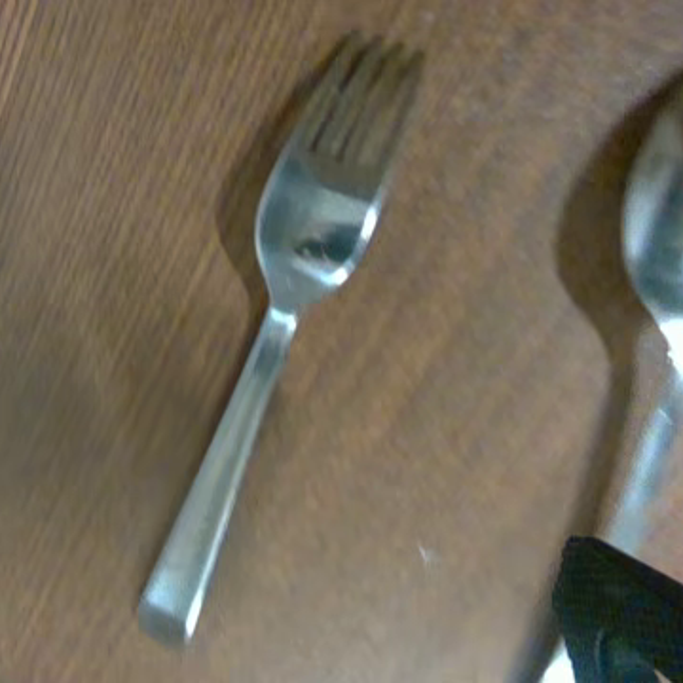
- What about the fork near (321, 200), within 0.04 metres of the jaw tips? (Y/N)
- N
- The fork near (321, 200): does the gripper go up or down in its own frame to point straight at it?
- up
